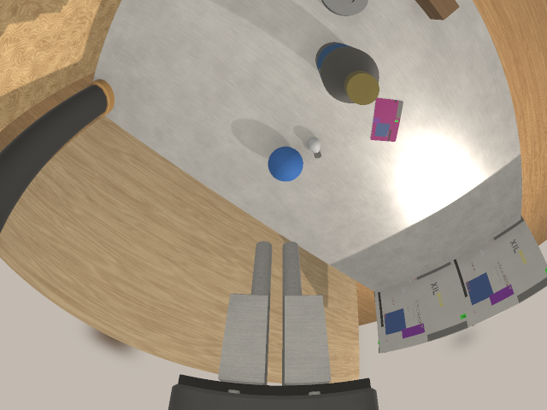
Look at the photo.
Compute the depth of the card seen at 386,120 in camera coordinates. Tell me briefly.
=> The z-distance from the camera to the card seen at 386,120 is 13.8in.
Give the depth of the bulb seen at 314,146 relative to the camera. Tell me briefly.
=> In camera coordinates, the bulb seen at 314,146 has a depth of 15.3in.
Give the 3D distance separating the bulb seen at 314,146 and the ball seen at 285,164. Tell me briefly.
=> The straight-line distance between the bulb seen at 314,146 and the ball seen at 285,164 is 2.5in.
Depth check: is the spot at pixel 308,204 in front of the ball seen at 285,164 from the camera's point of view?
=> no
